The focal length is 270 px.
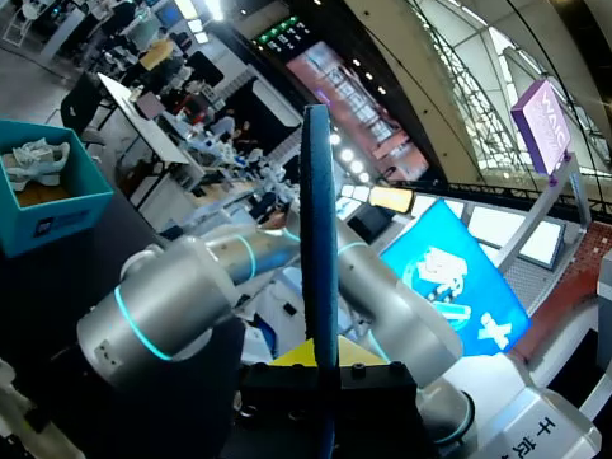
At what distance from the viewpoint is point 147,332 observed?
0.705ft

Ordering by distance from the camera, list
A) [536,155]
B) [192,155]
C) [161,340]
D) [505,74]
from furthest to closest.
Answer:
[505,74]
[192,155]
[536,155]
[161,340]

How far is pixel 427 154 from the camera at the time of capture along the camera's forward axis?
585.6cm

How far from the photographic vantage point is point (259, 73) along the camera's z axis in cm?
583.9

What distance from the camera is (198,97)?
506.5 centimetres

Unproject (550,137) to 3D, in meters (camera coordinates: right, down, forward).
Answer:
(1.846, -0.729, 1.327)

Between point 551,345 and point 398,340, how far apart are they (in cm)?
215.0

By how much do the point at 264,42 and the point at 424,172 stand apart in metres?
5.232

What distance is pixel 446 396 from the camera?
0.335 meters

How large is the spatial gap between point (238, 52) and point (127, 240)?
6722 mm

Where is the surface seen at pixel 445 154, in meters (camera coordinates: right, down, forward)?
(3.151, -1.748, 5.408)

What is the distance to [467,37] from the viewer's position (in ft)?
12.326

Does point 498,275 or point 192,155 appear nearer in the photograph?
point 498,275

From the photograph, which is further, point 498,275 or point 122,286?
point 498,275

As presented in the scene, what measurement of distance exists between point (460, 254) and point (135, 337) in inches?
56.45

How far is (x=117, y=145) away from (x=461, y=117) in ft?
21.155

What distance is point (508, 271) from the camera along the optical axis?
224.9cm

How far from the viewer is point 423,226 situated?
1295 mm

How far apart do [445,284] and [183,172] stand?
2.372 meters

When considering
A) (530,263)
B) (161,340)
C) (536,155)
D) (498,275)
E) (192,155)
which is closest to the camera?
(161,340)

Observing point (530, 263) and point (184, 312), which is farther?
point (530, 263)

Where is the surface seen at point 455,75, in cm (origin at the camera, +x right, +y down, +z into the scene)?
(315.1, -340.3, 449.5)

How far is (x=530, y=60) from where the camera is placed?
2901 mm
